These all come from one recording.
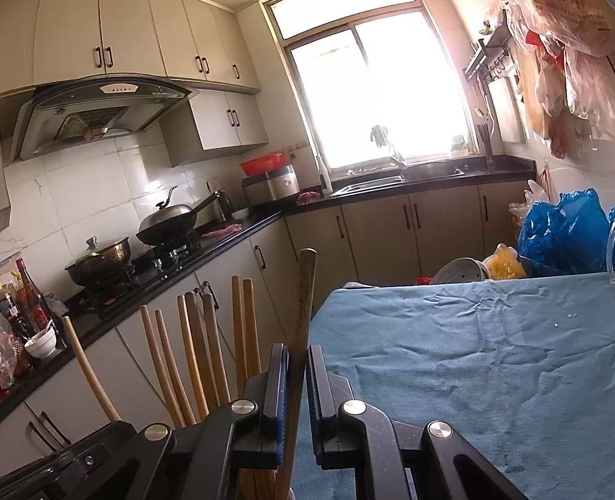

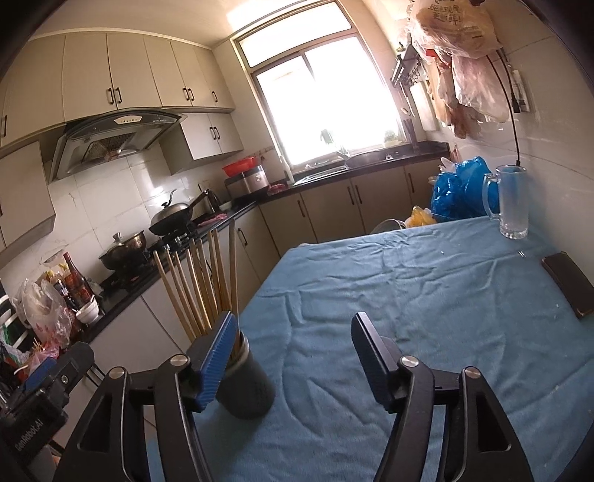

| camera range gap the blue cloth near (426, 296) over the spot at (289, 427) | 0.11 m |
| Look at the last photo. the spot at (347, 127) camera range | 1.75 m |
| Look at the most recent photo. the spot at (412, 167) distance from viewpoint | 1.21 m |
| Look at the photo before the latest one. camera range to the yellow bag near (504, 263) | 0.66 m |
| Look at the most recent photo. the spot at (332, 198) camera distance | 1.49 m |
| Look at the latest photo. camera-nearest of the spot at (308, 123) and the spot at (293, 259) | The spot at (293, 259) |
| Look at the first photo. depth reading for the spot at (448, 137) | 1.61 m |
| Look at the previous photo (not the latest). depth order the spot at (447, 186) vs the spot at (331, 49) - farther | The spot at (331, 49) |
